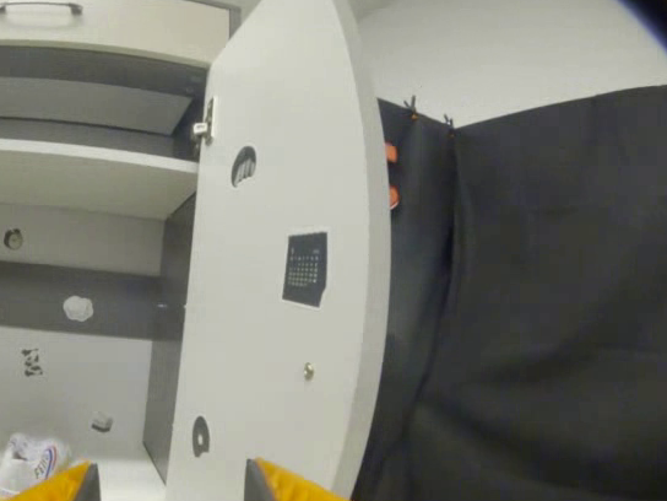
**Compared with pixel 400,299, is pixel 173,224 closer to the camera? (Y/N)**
Y.

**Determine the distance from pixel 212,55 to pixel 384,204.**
About 36.7 cm.

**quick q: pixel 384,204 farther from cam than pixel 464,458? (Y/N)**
N.

